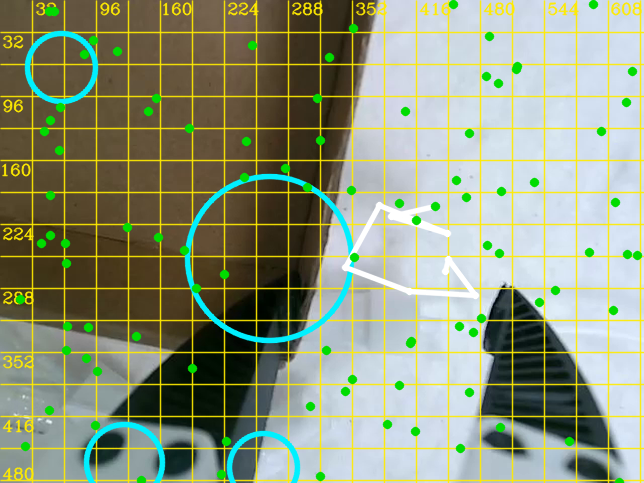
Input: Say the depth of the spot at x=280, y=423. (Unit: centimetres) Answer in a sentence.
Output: Its depth is about 18.6 centimeters.
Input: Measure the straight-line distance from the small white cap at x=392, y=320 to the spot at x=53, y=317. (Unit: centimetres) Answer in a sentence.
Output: I get 11.0 centimeters.
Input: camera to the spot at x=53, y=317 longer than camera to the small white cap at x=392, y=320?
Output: no
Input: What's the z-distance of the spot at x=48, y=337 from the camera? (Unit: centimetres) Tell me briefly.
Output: 17.7 centimeters.
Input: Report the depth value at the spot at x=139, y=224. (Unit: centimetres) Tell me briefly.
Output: Roughly 15.4 centimeters.
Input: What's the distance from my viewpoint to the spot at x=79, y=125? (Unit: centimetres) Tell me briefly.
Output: Looks like 14.9 centimeters.
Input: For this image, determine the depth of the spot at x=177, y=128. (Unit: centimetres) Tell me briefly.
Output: Maybe 14.6 centimeters.
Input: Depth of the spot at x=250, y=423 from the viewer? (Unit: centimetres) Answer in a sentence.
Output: I'd say 9.3 centimeters.
